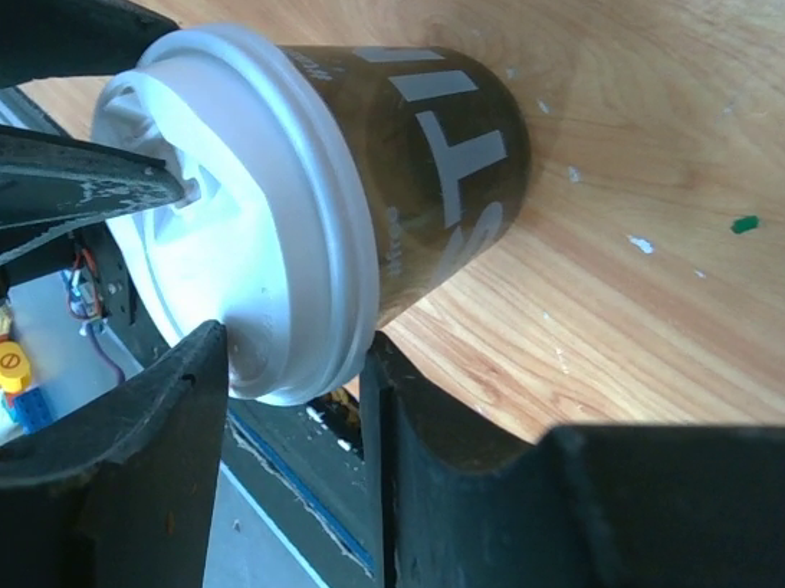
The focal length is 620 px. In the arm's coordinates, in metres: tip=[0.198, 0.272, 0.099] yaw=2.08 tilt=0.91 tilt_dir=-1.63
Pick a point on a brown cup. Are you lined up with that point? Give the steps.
Brown cup: pixel (424, 109)
Where the gripper would land if it went straight down: (497, 237)
Error right in the image ≈ 0.006 m (measured parallel to the ground, though from here the point appears left of the landing spot)
Error up in the image ≈ 0.049 m
Image right, in the arm's axes = (cos(yaw), sin(yaw)) = (cos(2.08), sin(2.08)) = (-0.487, 0.873)
Image up, in the arm's axes = (-sin(yaw), cos(yaw)) = (-0.873, -0.487)
Move = error right * image right + error up * image up = 0.006 * (-0.487, 0.873) + 0.049 * (-0.873, -0.487) = (-0.046, -0.019) m
Target = tip + move = (0.198, 0.272) + (-0.046, -0.019) = (0.152, 0.253) m
Distance to move = sqrt((-0.046)^2 + (-0.019)^2) = 0.050 m
Lined up (within 0.02 m)? 0.050 >= 0.02, so no
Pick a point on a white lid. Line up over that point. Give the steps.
White lid: pixel (250, 256)
Where the gripper would land if it went straight down: (497, 237)
Error right in the image ≈ 0.008 m (measured parallel to the ground, though from here the point appears left of the landing spot)
Error up in the image ≈ 0.028 m (measured parallel to the ground, though from here the point appears below the landing spot)
Image right, in the arm's axes = (cos(yaw), sin(yaw)) = (cos(2.08), sin(2.08)) = (-0.487, 0.873)
Image up, in the arm's axes = (-sin(yaw), cos(yaw)) = (-0.873, -0.487)
Move = error right * image right + error up * image up = 0.008 * (-0.487, 0.873) + 0.028 * (-0.873, -0.487) = (-0.028, -0.007) m
Target = tip + move = (0.198, 0.272) + (-0.028, -0.007) = (0.170, 0.265) m
Distance to move = sqrt((-0.028)^2 + (-0.007)^2) = 0.029 m
Lined up to begin with (within 0.02 m)? 0.029 >= 0.02, so no
